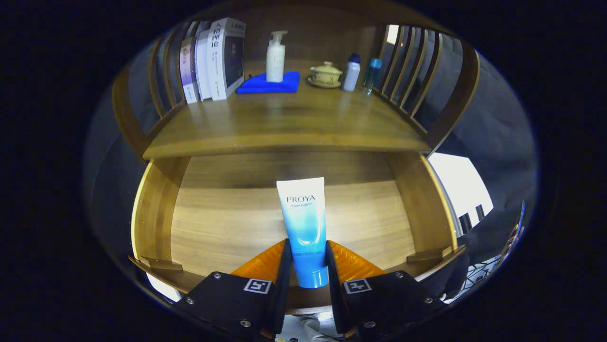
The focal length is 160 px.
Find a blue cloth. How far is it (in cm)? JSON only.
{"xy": [270, 85], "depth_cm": 28.4}
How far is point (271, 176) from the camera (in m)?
0.30
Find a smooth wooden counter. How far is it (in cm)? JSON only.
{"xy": [284, 124], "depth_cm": 22.3}
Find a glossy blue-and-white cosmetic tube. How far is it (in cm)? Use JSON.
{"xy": [304, 223], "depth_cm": 12.0}
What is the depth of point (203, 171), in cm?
28.0
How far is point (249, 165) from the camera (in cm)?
30.5
